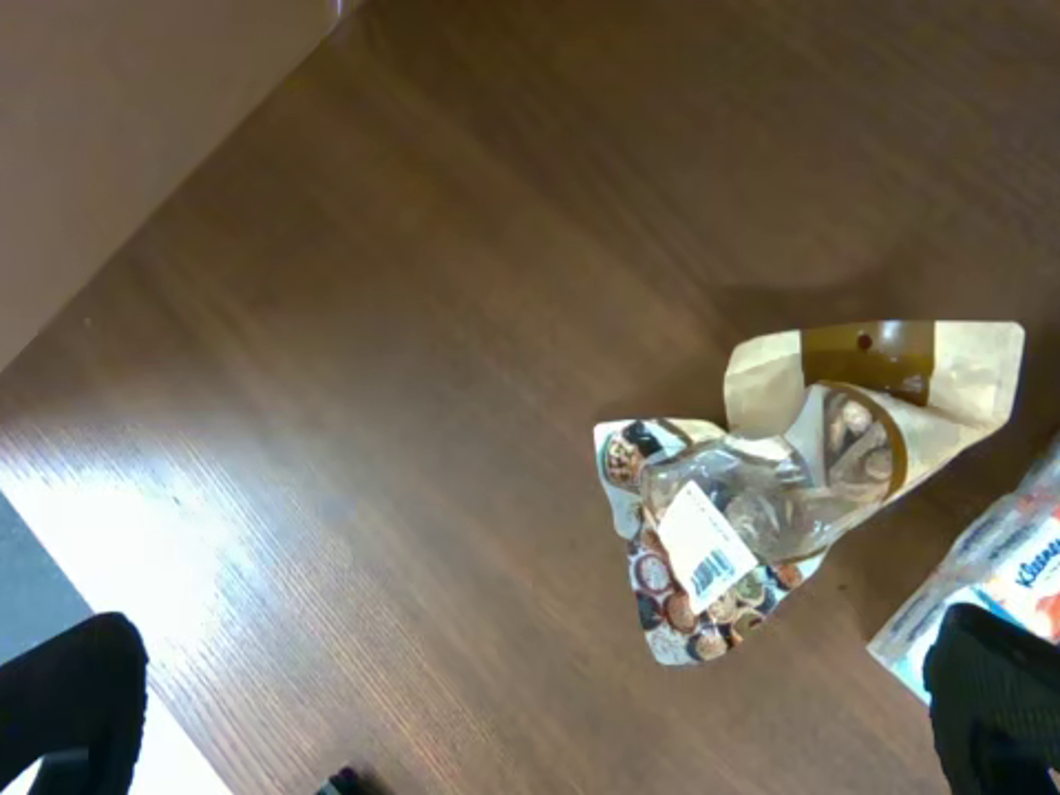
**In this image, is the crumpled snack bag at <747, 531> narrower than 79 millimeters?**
No.

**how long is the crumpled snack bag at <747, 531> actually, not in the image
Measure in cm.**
20.6 centimeters.

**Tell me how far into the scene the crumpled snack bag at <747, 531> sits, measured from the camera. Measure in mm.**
328 millimeters.

